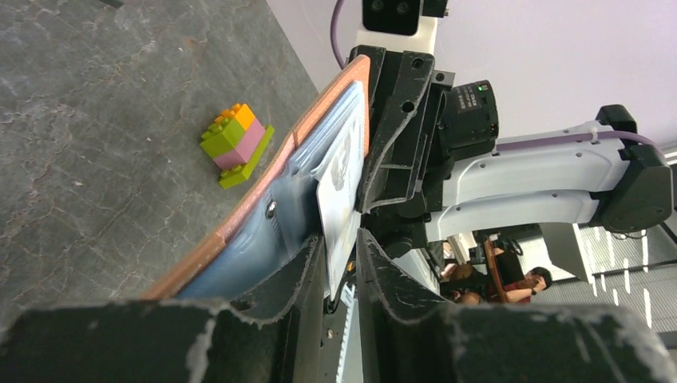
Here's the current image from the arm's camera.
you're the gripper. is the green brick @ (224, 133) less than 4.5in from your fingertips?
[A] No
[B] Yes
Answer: A
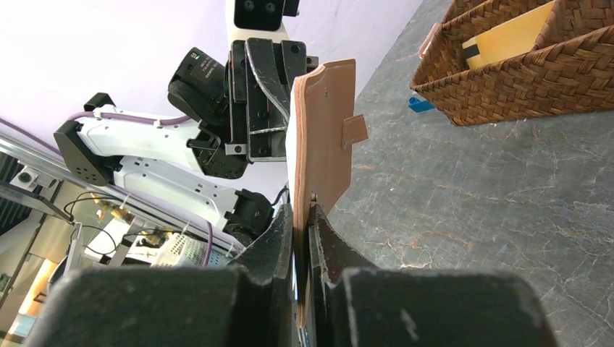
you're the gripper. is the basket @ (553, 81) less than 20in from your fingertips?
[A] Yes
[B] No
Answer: A
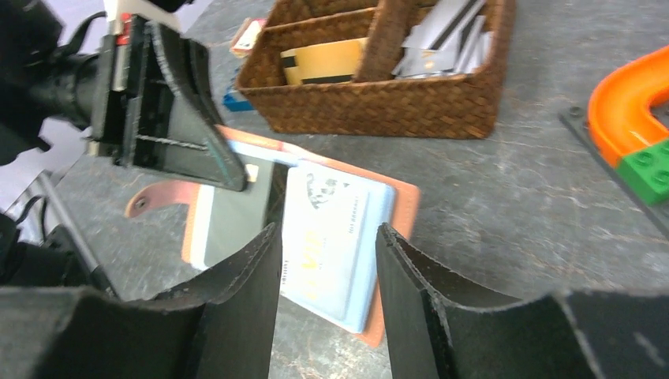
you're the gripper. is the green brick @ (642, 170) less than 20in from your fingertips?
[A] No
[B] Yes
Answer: B
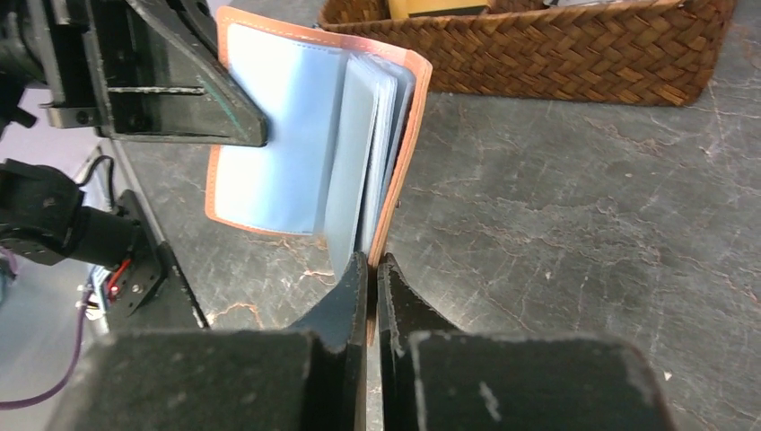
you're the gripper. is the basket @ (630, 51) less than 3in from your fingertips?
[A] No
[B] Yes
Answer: A
